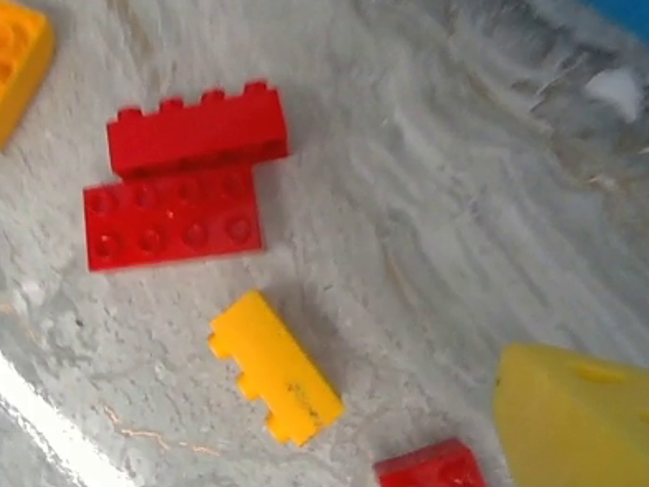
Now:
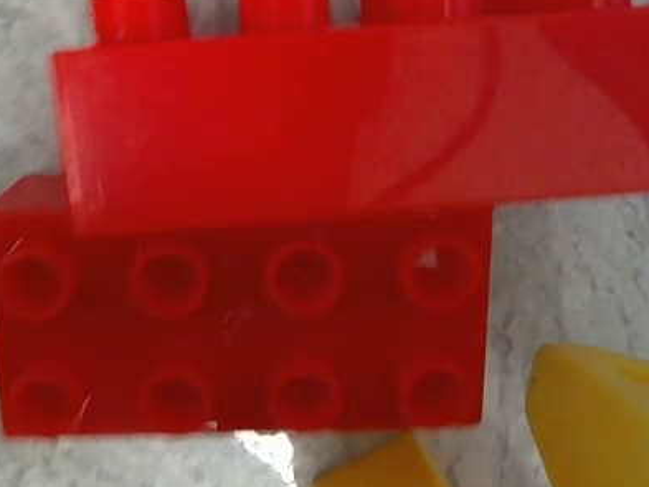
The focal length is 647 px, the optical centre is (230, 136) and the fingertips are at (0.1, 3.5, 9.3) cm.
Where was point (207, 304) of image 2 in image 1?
[156, 204]
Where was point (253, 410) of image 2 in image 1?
[177, 245]
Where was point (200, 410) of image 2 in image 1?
[159, 245]
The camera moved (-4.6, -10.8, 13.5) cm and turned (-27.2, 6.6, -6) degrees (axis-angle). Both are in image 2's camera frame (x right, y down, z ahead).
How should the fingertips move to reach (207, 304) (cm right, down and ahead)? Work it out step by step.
Match in image 1: (156, 204)
Lens distortion: small
Corrected for the turn = (156, 204) rotated by (27.2, -6.6, 6) degrees = (80, -130)
Disparity in y = -130 - 304 = -434 px
Pixels from centre = -130 - 136 = -266 px
Depth = (focal length · move down - pixels from centre · move ahead) / disparity = (647 · (-10.8) - (-266) · 13.5) / (-434) = (-6987.6 - (-3591)) / (-434) = -3396.6 / (-434) = 7.8 cm
Right of the camera = (x - centre x) · depth / focal length = (207 - 230) · 7.8 / 647 = -0.3 cm
Down from the camera = (y - centre y) · depth / focal length = (304 - 136) · 7.8 / 647 = 2.0 cm
Offset = (right, down, depth) - fingertips = (-0.3, 2.0, 7.8) - (0.1, 3.5, 9.3) = (-0.4, -1.5, -1.5) cm
Between the fingers? no
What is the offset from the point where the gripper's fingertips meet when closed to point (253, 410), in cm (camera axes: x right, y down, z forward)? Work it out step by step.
Match in image 1: (177, 245)
Lens distortion: small
Corrected for the turn = (177, 245) rotated by (27.2, -6.6, 6) degrees = (101, -81)
Disparity in y = -81 - 410 = -491 px
Pixels from centre = -81 - 136 = -217 px
Depth = (focal length · move down - pixels from centre · move ahead) / disparity = (647 · (-10.8) - (-217) · 13.5) / (-491) = (-6987.6 - (-2929.5)) / (-491) = -4058.1 / (-491) = 8.3 cm
Right of the camera = (x - centre x) · depth / focal length = (253 - 230) · 8.3 / 647 = 0.3 cm
Down from the camera = (y - centre y) · depth / focal length = (410 - 136) · 8.3 / 647 = 3.5 cm
Offset = (right, down, depth) - fingertips = (0.3, 3.5, 8.3) - (0.1, 3.5, 9.3) = (0.2, 0.0, -1.0) cm
Between the fingers? yes
